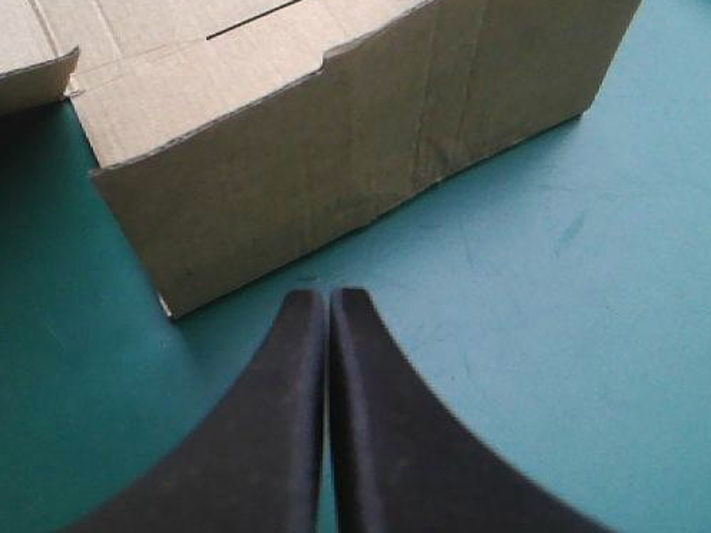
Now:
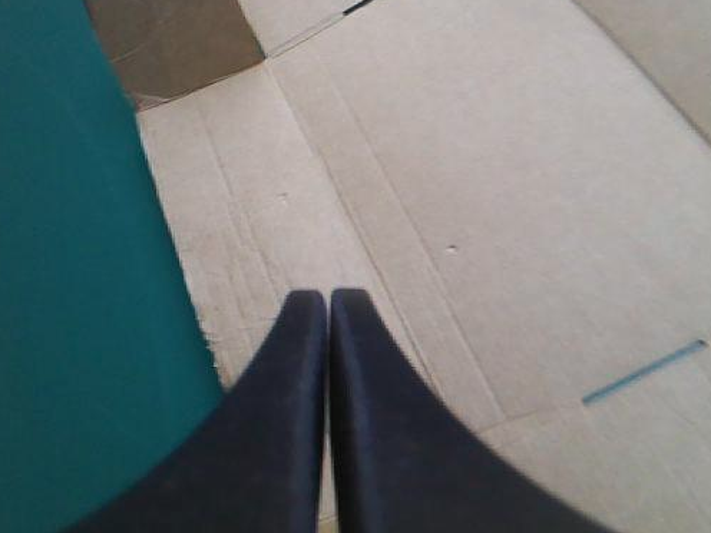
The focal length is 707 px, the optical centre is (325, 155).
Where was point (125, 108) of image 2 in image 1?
out of view
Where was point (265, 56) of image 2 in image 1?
out of view
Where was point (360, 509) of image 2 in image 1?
on the gripper
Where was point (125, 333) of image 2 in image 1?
out of view
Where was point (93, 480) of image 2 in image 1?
out of view
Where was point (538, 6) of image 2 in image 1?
out of view
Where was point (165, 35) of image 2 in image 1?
out of view
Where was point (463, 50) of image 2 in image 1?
out of view
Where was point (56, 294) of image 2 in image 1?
out of view
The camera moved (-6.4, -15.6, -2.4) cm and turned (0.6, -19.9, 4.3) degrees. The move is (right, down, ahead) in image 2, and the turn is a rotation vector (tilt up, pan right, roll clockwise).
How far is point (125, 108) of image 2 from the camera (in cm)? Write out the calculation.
Match in image 1: out of view, so can't triangulate
Estimated depth ≈ 51.0 cm
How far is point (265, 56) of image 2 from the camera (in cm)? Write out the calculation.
Match in image 1: out of view, so can't triangulate
Estimated depth ≈ 48.8 cm
